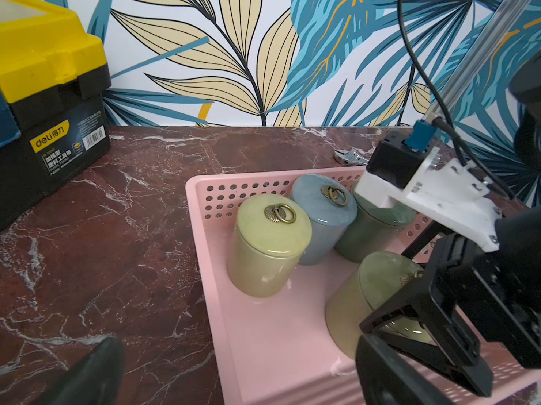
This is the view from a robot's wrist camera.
Q: Looking at this photo, is the point at column 514, row 354 or the point at column 113, row 311 farther from where the picture was taken?
A: the point at column 113, row 311
Q: Does the yellow-green canister near column 350, row 296 appear deeper in the image than the point at column 94, row 357?
A: yes
Q: Work out how much farther the point at column 168, row 151 lies from the camera than the point at column 359, row 221 does. I need it in meters.
A: approx. 0.101 m
Q: Let me know the depth of the point at column 11, row 327. I need it in meters.
A: approx. 0.198 m
Q: So how far away from us is the point at column 22, row 4 in this picture, in meters?
A: approx. 0.250 m
